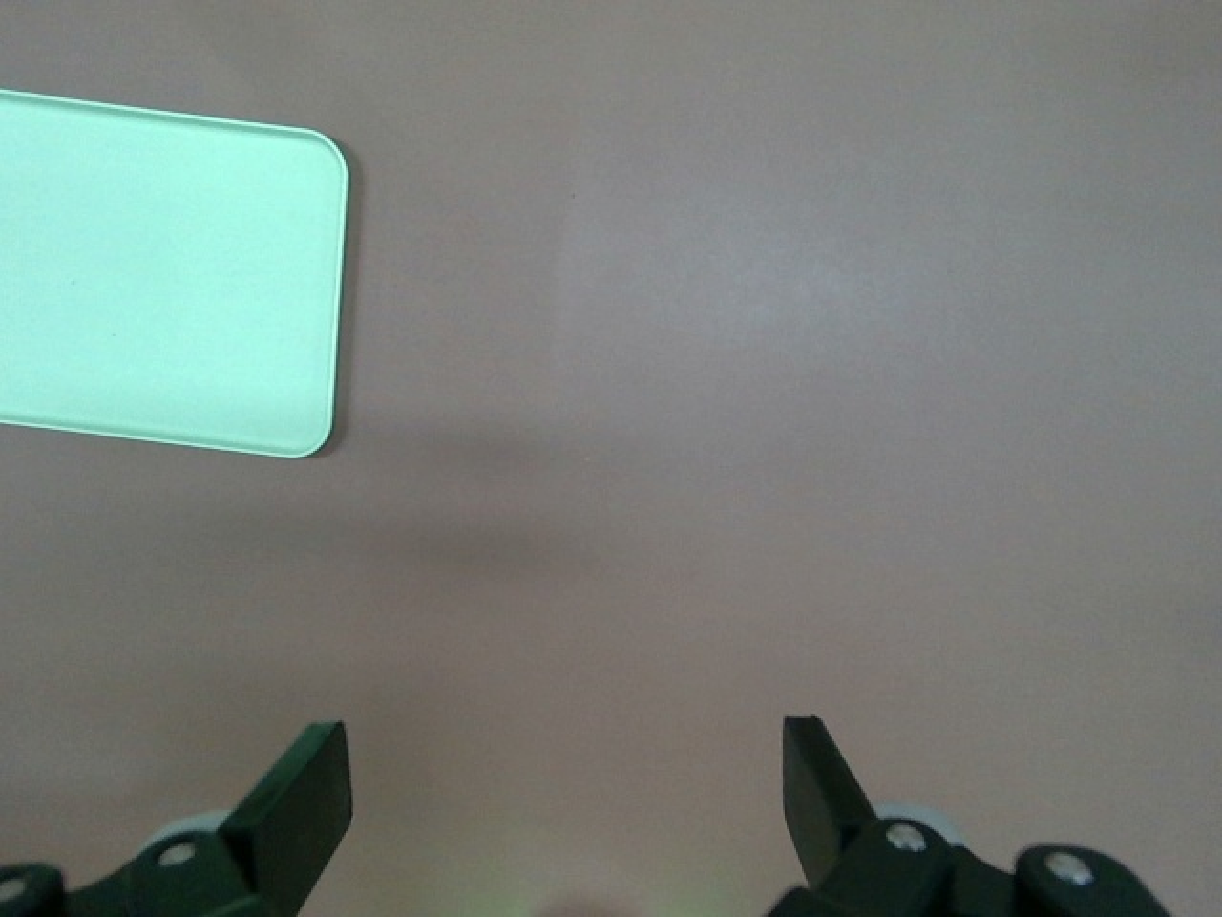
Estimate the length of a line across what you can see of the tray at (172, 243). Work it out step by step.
True size ~ 26.5 cm
Edge pixels: (143, 437), (183, 115)
Size in pixels = sqrt((183 - 143)**2 + (437 - 115)**2) = 324 px
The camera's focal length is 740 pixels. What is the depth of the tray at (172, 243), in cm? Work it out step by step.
Depth = focal length * true size / size in pixels = 740 * 26.5 / 324 = 60.5 cm
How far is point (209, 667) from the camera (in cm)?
65.9
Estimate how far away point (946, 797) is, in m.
0.669
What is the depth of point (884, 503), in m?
0.628
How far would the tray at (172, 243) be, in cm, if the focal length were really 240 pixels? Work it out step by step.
Depth = focal length * true size / size in pixels = 240 * 26.5 / 324 = 19.6 cm
